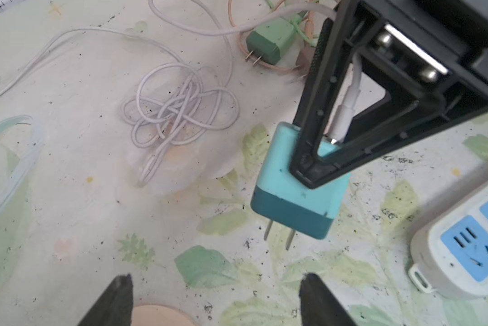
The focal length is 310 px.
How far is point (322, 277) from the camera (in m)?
0.245
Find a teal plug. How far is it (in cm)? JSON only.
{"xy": [302, 208], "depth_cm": 14.9}
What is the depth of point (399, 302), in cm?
23.4
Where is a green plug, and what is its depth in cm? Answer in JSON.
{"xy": [269, 40], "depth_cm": 34.4}
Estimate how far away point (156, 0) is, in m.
0.438
